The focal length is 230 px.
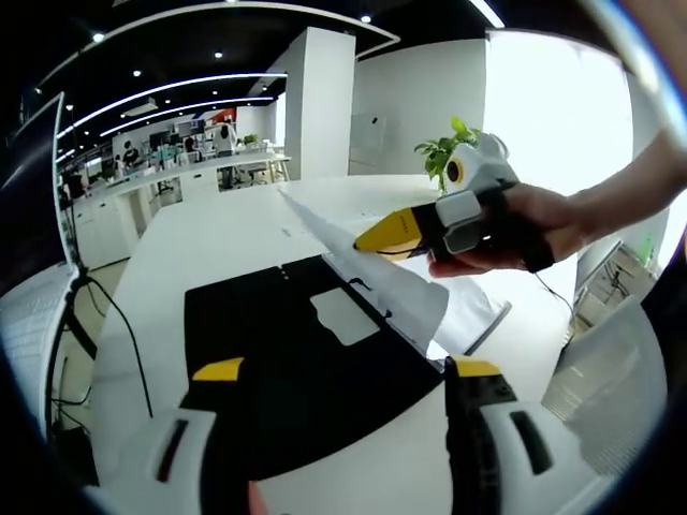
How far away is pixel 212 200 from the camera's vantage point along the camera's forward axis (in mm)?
789

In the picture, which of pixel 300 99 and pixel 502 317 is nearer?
pixel 502 317

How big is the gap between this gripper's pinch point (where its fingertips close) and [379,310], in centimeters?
20.2

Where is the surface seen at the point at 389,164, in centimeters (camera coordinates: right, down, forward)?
(63.6, -138.8, 312.9)

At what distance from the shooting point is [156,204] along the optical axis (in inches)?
114.09

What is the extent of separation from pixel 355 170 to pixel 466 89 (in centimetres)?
230.7

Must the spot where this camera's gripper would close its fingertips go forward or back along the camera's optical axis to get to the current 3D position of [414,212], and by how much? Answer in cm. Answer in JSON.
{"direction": "forward", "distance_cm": 3.6}

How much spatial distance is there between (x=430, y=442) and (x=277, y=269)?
356mm

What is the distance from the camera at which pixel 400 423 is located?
0.17 meters

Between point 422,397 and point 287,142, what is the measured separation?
3252 mm

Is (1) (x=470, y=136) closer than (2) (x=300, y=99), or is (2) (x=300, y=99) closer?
(1) (x=470, y=136)

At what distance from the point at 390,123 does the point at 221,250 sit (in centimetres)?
325.4

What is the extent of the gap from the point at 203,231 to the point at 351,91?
2.94m

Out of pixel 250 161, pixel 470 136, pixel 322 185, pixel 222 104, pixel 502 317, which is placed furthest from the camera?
pixel 222 104

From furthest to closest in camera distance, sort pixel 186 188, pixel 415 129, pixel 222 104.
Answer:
pixel 222 104 → pixel 415 129 → pixel 186 188

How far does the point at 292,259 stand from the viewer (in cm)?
42.9

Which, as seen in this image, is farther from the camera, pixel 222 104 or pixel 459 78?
pixel 222 104

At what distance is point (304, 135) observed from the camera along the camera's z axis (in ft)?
8.17

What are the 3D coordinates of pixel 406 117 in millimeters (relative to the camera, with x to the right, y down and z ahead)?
(828, -1942, 2617)

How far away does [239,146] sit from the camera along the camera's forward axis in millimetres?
3973

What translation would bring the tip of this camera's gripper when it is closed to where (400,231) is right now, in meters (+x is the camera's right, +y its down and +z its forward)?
(0.034, -0.077, 0.038)

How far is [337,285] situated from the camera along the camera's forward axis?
36.3 cm

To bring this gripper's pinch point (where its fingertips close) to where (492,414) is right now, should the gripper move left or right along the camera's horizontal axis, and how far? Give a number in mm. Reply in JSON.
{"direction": "right", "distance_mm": 47}

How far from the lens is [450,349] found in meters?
0.25

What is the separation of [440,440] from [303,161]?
9.686 feet

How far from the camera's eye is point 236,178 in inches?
153.61

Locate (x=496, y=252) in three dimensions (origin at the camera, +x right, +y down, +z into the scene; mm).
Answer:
(125, -4, 158)
